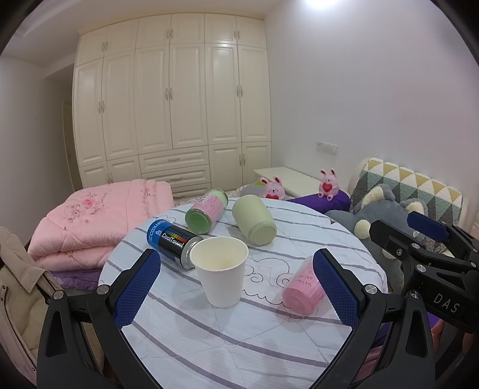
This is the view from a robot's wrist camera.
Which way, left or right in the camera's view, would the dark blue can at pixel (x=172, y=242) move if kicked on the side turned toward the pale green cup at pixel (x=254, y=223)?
Left.
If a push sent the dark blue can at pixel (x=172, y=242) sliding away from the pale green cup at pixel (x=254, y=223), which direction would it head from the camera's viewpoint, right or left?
Left.
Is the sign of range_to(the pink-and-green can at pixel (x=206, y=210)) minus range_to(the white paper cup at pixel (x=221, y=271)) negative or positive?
Positive.
